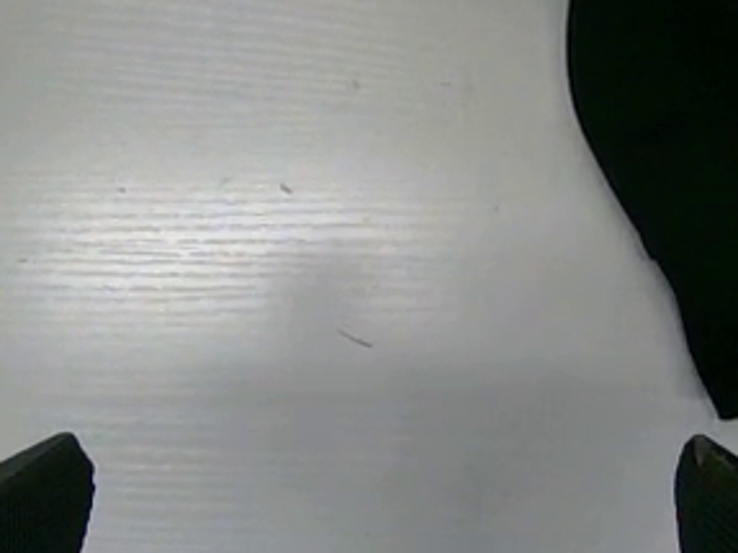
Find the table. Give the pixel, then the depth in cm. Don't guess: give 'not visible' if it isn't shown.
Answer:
(x=109, y=225), 34.9 cm
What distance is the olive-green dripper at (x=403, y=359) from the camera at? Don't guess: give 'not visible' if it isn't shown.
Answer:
not visible
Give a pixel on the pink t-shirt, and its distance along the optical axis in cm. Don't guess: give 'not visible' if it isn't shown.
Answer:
not visible
